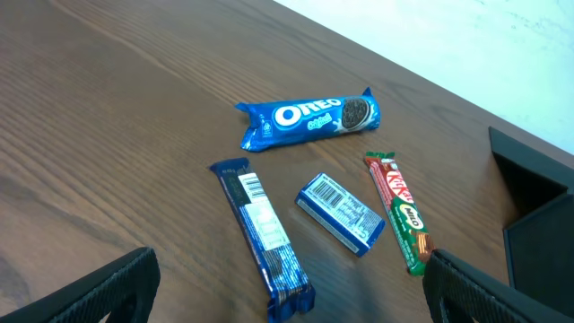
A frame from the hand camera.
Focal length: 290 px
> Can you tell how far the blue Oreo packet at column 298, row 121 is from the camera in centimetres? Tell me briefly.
About 30.1 centimetres from the camera.
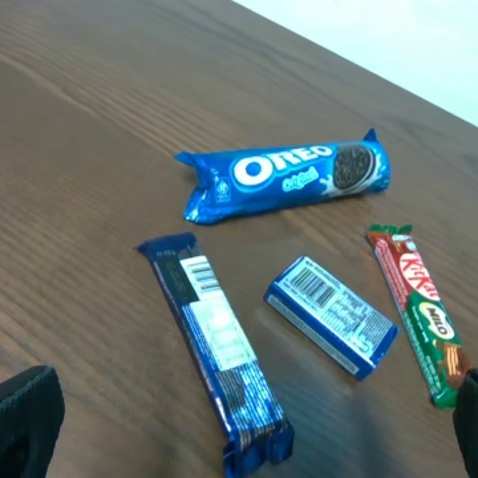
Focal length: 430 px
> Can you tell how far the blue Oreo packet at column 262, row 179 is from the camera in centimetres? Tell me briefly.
About 29.8 centimetres from the camera.
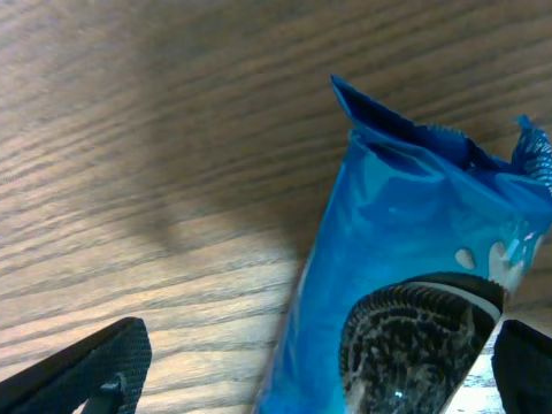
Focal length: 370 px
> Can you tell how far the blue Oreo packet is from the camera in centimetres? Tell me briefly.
About 6.3 centimetres from the camera.
